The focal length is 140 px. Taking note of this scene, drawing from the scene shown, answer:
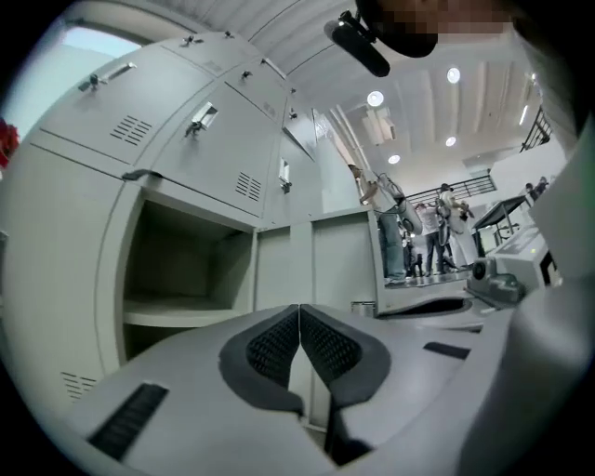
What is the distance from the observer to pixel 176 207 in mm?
208

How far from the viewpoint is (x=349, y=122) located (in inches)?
148.83

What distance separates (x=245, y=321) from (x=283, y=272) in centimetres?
20.0

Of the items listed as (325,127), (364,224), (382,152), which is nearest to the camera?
(364,224)

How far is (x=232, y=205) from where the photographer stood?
28.6 centimetres

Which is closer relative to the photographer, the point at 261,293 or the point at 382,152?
the point at 261,293

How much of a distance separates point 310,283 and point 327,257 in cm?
5.3

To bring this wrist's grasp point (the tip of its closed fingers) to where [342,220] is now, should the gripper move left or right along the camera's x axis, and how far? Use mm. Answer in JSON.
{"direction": "right", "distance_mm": 69}

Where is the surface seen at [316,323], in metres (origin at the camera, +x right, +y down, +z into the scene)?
(0.011, 0.055, 0.081)

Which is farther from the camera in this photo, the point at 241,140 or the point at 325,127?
the point at 325,127

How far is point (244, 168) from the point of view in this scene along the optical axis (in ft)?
1.07

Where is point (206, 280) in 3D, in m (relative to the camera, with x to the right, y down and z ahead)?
(-0.391, 0.183, 0.525)

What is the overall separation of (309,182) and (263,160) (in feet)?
0.81

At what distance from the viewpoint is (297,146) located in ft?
1.87

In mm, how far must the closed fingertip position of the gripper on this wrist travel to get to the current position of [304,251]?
142

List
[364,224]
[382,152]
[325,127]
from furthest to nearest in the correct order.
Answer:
[382,152] > [325,127] > [364,224]

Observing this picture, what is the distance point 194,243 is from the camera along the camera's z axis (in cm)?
50.9

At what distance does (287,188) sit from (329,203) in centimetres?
28.6

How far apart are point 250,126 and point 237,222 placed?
326 mm

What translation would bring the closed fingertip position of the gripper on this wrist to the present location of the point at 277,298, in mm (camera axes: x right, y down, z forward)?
(-50, 68, 154)

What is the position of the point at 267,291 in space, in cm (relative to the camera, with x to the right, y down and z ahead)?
(-6.6, 11.4, 28.3)

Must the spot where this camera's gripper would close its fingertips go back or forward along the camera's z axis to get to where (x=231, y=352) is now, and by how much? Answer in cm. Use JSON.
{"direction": "back", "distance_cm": 6.5}

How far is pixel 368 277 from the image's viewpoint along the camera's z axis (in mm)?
201

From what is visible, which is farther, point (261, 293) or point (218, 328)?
point (261, 293)

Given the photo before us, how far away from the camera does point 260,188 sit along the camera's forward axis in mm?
358

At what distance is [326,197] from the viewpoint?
65.1cm

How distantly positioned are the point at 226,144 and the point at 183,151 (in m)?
0.11
